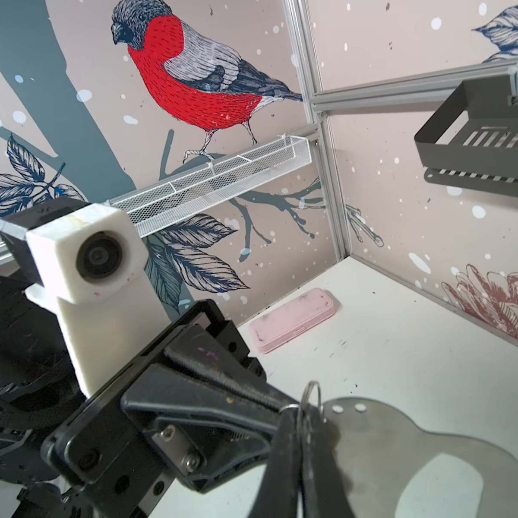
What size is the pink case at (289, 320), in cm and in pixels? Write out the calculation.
Actual span ≈ 20.2 cm
Edge pixels: (253, 340), (330, 298)
Span in pixels = √((330 − 253)² + (340 − 298)²) = 88 px
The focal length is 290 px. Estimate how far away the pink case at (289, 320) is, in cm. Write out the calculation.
Depth = focal length × actual span ÷ span in pixels = 290 × 20.2 ÷ 88 = 66.6 cm
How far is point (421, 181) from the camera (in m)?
0.60
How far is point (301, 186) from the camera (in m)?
0.81
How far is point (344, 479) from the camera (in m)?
0.15
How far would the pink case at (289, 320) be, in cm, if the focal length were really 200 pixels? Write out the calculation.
Depth = focal length × actual span ÷ span in pixels = 200 × 20.2 ÷ 88 = 45.9 cm
